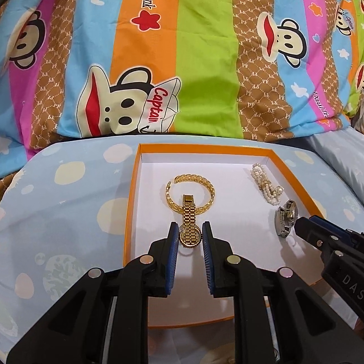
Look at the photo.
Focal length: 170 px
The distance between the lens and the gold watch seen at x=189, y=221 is 168 mm.
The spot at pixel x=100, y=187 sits 197 mm from the camera.
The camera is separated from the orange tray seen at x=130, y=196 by 157 mm.
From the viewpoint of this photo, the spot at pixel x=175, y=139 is 302 mm away.
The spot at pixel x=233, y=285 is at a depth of 62 mm.
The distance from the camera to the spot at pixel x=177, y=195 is 199 mm.
